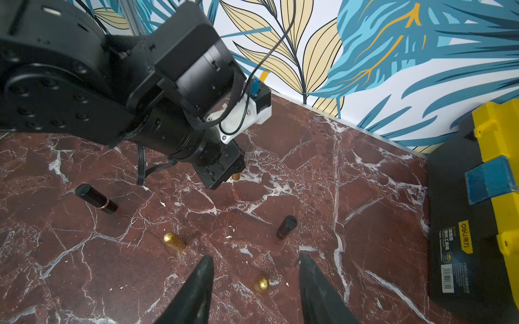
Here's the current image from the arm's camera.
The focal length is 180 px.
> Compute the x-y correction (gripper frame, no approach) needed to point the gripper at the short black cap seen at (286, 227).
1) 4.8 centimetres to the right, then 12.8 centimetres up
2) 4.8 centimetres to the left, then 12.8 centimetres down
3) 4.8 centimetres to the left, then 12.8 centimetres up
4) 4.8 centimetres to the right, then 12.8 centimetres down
4) 4.8 centimetres to the right, then 12.8 centimetres down
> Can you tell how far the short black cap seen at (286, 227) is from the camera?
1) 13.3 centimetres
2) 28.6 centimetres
2) 28.6 centimetres
